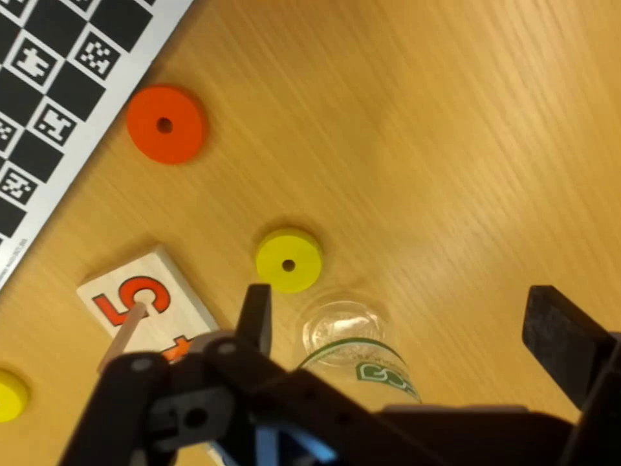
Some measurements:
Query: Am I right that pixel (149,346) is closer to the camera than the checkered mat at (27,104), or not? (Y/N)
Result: N
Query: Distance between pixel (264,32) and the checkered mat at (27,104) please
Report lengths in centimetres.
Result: Around 11.5cm.
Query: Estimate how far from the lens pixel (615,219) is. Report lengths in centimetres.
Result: Approximately 25.2cm.
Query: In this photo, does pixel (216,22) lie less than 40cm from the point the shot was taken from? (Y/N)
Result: Y
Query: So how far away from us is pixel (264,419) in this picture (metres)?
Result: Depth: 0.092m.
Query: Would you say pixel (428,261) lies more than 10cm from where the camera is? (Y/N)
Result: Y
